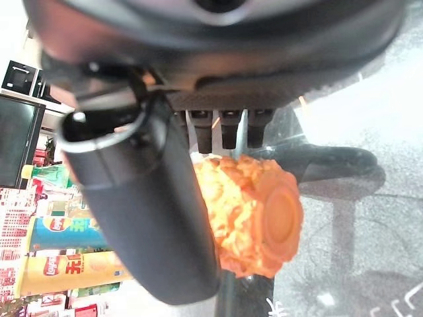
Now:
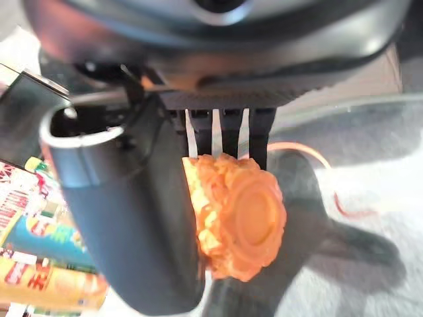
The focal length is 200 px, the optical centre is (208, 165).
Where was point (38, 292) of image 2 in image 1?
[77, 274]
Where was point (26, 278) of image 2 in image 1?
[62, 267]
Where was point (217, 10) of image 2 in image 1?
on the gripper
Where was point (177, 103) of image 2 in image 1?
on the gripper
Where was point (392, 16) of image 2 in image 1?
on the gripper
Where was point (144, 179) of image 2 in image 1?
on the gripper
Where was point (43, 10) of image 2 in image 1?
on the gripper
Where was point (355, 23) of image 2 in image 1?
on the gripper
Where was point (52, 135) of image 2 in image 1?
on the gripper
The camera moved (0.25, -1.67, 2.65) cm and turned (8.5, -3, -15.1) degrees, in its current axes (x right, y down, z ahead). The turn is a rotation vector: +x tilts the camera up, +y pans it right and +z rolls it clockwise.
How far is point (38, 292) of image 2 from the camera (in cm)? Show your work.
In image 1: (77, 274)
Lens distortion: small
Without the rotation = (77, 274) rotated by (-8.5, 3, 15.1) degrees = (53, 271)
Parallax in y = 271 - 292 = -21 px
Pixels from centre = 271 - 165 = 106 px
Depth = (focal length * move down - pixels from centre * move ahead) / parallax = (200 * (-1.67) - 106 * 2.65) / (-21) = (-334 - 280.9) / (-21) = -614.9 / (-21) = 29.3 cm
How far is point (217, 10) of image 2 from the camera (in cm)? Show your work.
In image 1: it moves with the camera, so can't triangulate
Depth ≈ 4.2 cm
